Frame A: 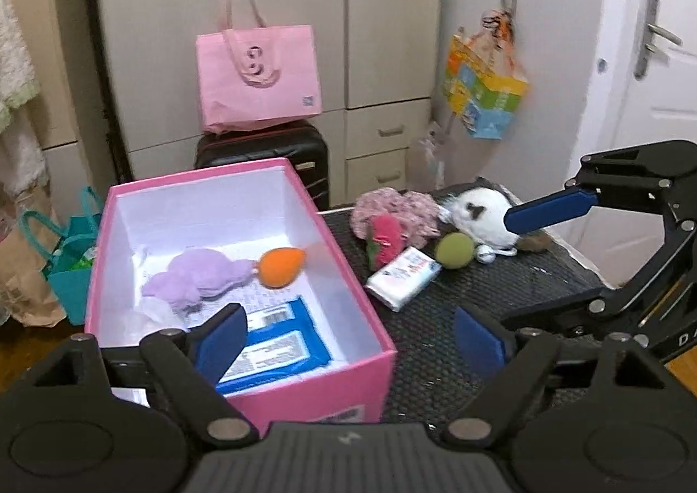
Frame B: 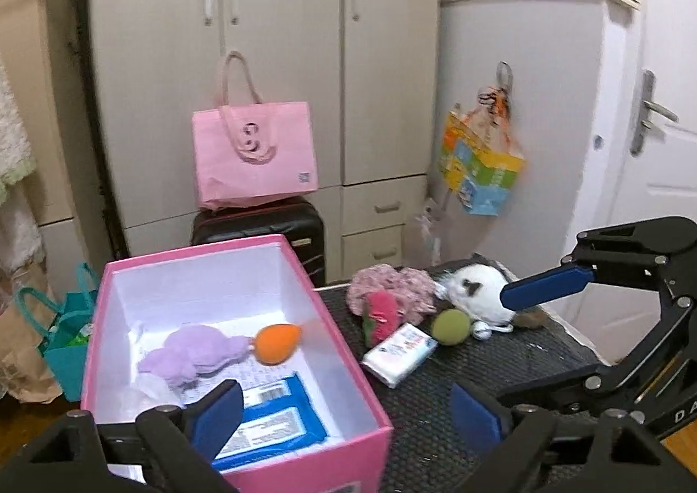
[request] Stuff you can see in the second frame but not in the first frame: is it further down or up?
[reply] up
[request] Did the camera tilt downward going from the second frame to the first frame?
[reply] yes
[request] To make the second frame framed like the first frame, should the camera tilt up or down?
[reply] down
